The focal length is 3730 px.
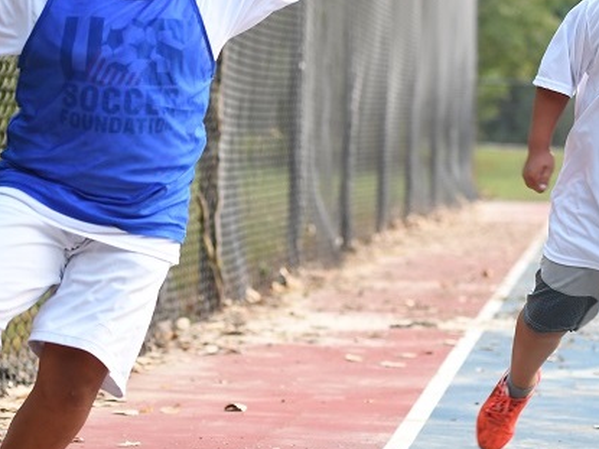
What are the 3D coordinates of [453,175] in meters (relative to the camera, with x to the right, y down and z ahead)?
(2.13, -0.68, 51.51)

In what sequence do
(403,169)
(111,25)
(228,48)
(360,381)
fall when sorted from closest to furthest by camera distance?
(111,25)
(360,381)
(228,48)
(403,169)

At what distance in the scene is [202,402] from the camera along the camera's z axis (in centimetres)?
1590

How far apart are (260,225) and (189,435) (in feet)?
37.2

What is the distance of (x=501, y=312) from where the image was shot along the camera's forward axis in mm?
22969

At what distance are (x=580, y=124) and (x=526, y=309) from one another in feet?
2.54

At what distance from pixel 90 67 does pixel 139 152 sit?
0.92ft

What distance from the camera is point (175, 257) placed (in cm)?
998

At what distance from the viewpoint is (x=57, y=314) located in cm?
954

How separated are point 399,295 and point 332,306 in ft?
5.15

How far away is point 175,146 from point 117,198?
23cm

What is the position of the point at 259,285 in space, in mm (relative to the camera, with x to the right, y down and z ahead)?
(-272, 408, 25082)

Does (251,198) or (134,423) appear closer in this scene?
(134,423)

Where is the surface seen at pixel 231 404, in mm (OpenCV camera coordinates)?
(-284, 754, 15597)

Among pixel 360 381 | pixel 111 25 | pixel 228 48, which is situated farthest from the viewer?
pixel 228 48

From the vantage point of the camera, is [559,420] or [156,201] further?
[559,420]

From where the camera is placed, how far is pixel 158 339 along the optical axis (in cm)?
1931

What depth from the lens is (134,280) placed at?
967cm

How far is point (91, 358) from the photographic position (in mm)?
9555

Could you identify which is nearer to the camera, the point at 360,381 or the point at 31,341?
the point at 31,341

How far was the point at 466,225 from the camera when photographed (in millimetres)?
41992

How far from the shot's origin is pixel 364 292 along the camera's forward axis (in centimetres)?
2574

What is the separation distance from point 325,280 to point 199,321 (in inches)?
227
